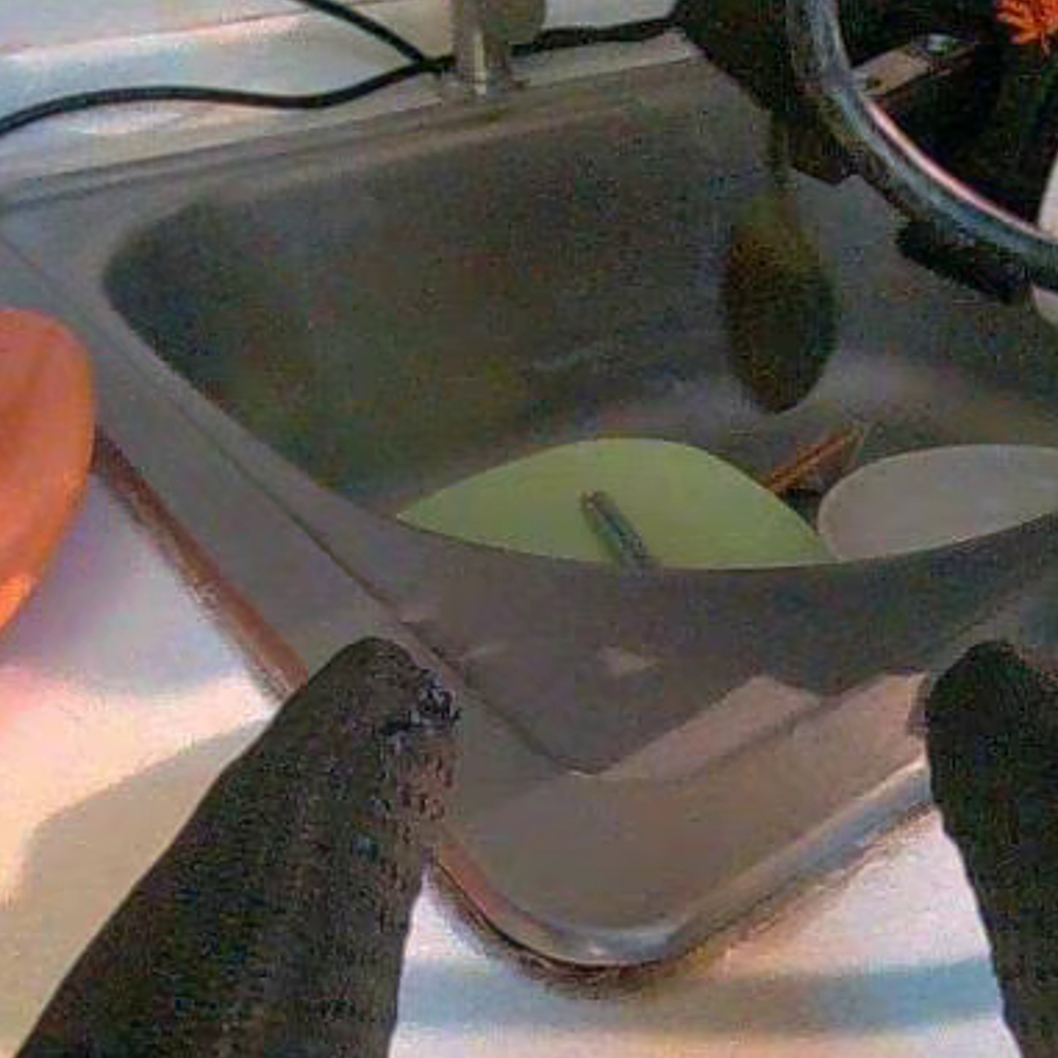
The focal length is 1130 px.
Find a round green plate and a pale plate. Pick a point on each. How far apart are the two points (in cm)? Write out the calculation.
Round green plate: at (631, 501), depth: about 53.1 cm
Pale plate: at (995, 495), depth: about 48.7 cm
Offset in the image plane: about 15.6 cm
Depth offset = 53.1 - 48.7 = 4.4 cm
Straight-line distance = sqrt(offset in the image plane^2 + depth offset^2) = sqrt(15.6^2 + 4.4^2) = 16.2 cm
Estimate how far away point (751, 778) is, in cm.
16.0
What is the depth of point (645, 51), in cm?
59.9
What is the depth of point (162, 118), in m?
0.481
